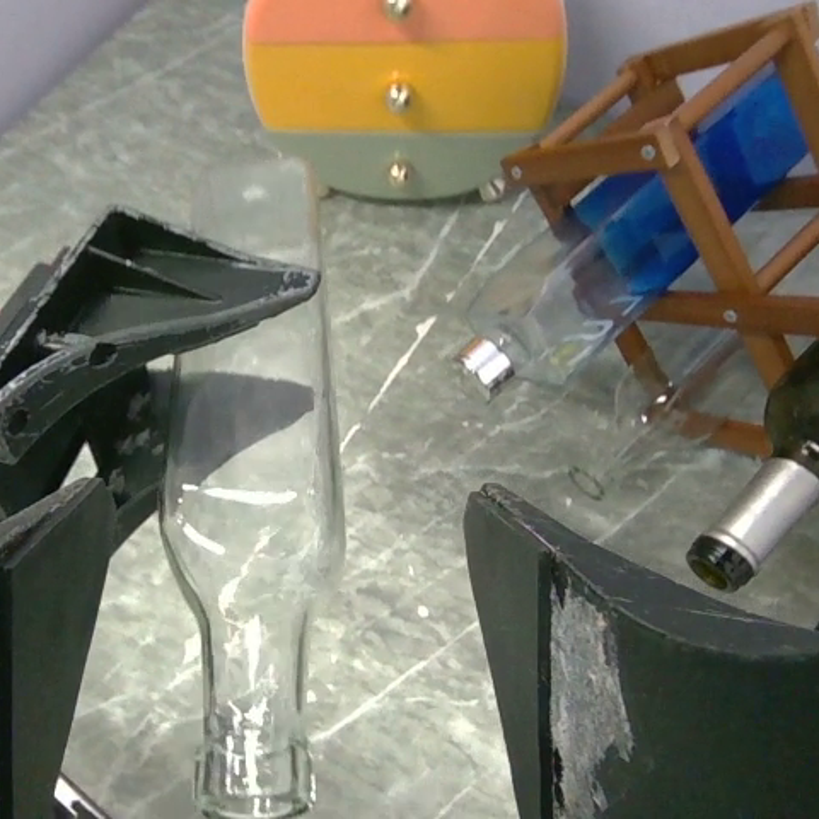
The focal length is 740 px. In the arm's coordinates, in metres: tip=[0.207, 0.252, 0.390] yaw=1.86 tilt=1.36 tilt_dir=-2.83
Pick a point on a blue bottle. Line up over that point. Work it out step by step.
Blue bottle: at (650, 236)
Spot straight below the gripper: (379, 709)
Error right in the picture ≈ 0.175 m
Error up in the picture ≈ 0.237 m
Picture right, in the arm's axes = (cos(yaw), sin(yaw)) = (cos(1.86), sin(1.86)) = (-0.285, 0.958)
Picture up, in the arm's axes = (-sin(yaw), cos(yaw)) = (-0.958, -0.285)
Move = error right × picture right + error up × picture up = 0.175 × (-0.285, 0.958) + 0.237 × (-0.958, -0.285) = (-0.277, 0.100) m
New position = tip + move = (0.207, 0.252) + (-0.277, 0.100) = (-0.070, 0.352) m
Length of the move = √((-0.277)² + 0.100²) = 0.294 m
Already lined up (within 0.02 m)? 0.294 ≥ 0.02, so no
